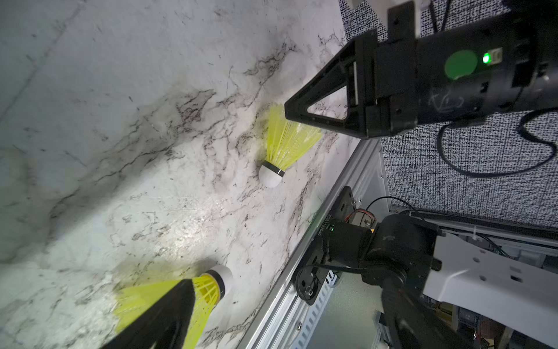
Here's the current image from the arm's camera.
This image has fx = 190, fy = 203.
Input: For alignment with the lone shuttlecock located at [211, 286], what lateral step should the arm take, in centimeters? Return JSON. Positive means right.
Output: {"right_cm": -5.7}
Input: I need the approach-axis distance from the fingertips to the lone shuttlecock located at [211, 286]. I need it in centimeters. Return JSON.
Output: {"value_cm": 3.8}
